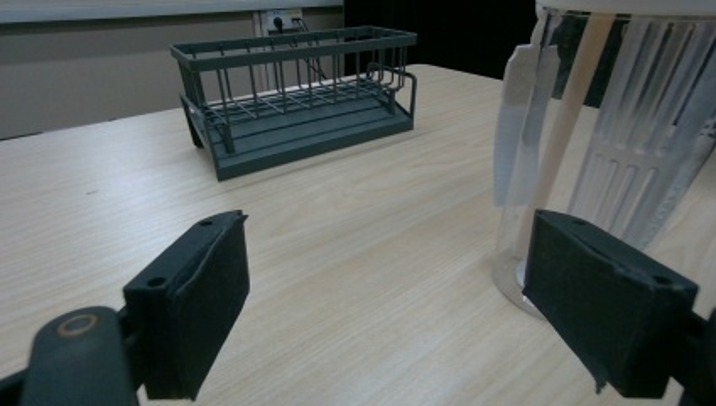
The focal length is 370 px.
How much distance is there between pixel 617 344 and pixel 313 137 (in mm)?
329

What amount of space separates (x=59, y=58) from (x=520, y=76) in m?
1.688

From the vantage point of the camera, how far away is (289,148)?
35.3cm

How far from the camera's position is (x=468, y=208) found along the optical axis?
284mm

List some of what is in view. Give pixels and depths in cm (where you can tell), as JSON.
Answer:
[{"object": "basket", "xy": [294, 93]}, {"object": "cup", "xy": [625, 144], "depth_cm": 14.4}]

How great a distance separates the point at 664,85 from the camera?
0.426 feet

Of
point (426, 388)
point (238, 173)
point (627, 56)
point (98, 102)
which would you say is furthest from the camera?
point (98, 102)

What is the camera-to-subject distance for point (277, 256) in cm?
23.6

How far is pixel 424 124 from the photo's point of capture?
451 millimetres

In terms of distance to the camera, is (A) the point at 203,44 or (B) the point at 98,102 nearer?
(A) the point at 203,44

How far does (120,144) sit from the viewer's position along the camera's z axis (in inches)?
15.72

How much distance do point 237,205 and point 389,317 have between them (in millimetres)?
157

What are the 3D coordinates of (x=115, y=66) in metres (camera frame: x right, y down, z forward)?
(-0.946, -0.532, 1.425)

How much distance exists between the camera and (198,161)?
360 millimetres

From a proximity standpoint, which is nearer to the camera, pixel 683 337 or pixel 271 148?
pixel 683 337

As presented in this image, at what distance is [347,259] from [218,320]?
0.156 metres

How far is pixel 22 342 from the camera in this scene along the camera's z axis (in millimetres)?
180

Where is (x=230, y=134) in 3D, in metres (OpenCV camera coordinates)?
(-0.114, -0.061, 0.331)
